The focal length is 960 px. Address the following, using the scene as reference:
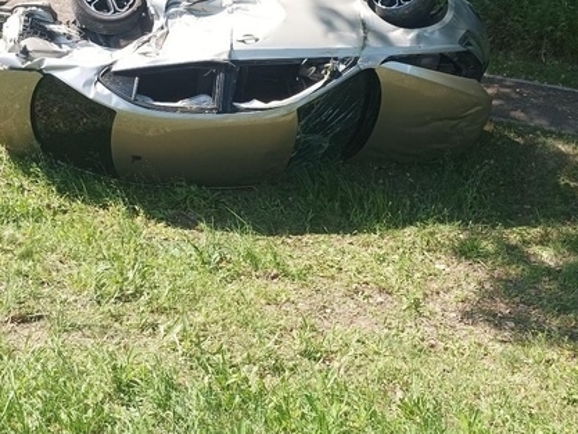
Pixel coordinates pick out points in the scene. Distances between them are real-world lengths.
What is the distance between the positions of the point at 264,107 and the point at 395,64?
1050 mm

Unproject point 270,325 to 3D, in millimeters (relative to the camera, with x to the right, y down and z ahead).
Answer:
(-109, 642, 5719)

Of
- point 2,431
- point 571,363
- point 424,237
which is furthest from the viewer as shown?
point 424,237

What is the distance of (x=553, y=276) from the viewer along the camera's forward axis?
6.64 m

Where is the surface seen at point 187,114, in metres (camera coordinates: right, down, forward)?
(-0.74, -0.75, 6.93)

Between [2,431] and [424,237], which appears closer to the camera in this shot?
[2,431]

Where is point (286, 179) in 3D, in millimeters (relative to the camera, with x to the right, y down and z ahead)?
(-24, -300, 7659)

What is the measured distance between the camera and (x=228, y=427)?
4621 mm

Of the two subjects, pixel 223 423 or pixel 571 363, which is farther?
pixel 571 363

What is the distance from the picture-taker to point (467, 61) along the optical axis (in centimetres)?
765

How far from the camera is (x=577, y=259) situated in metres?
6.89

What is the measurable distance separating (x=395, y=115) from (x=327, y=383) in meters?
2.95

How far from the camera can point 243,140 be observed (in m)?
7.08

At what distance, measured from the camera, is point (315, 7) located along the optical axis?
7.63 meters

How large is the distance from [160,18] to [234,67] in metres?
1.21

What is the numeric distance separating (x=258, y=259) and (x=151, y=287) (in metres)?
0.83

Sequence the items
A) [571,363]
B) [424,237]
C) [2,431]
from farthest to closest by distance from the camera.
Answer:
[424,237]
[571,363]
[2,431]

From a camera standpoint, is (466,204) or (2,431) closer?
(2,431)

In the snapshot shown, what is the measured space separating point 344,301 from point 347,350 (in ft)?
2.25

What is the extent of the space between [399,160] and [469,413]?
10.8ft

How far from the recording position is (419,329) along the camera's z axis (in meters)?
5.88

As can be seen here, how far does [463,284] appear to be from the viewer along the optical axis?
6473 mm

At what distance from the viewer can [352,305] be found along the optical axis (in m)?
6.13
